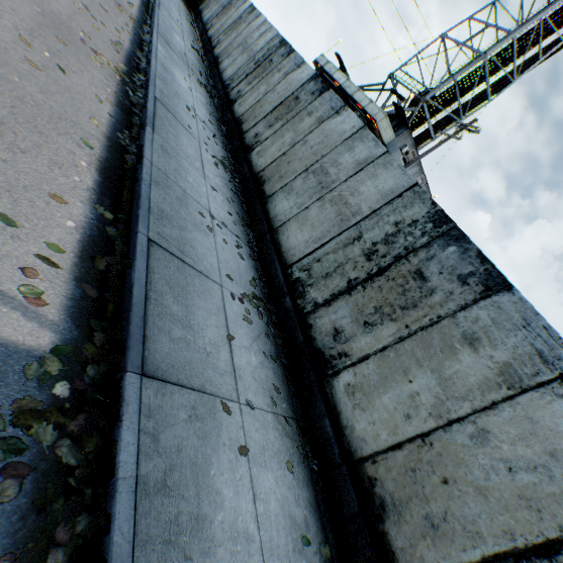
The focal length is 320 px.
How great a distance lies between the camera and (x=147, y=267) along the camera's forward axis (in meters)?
3.73

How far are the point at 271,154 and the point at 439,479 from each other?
816cm

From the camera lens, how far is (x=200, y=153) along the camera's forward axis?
7.76 metres

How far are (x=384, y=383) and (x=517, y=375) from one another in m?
1.55

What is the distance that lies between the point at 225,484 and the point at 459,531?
2.54 m

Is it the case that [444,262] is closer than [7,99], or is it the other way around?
[7,99]

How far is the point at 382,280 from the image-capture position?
5229mm

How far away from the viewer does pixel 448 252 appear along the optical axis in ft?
15.8

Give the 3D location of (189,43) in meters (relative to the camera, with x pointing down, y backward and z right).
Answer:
(-11.02, -15.38, -4.23)

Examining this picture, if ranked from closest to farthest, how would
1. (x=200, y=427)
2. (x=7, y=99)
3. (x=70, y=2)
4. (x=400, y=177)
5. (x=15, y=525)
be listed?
(x=15, y=525)
(x=200, y=427)
(x=7, y=99)
(x=400, y=177)
(x=70, y=2)

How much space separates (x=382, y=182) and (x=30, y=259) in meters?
5.59

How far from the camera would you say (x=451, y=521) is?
3390 mm

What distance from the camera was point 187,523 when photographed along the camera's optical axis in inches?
96.3

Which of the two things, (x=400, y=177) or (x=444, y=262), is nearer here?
(x=444, y=262)

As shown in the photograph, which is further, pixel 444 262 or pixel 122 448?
pixel 444 262

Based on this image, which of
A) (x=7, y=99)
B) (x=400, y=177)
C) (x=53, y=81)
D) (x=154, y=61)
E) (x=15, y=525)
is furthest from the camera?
(x=154, y=61)

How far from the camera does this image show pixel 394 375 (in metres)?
4.43

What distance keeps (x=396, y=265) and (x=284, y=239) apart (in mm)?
2653

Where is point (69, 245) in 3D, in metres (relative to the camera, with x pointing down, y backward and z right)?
(-0.35, -3.24, -2.07)

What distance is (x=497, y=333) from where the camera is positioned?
13.0 feet

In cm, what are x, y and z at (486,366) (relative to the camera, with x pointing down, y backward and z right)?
(104, -387, 252)

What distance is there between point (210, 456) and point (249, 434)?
708 millimetres

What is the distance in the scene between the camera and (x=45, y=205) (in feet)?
10.7
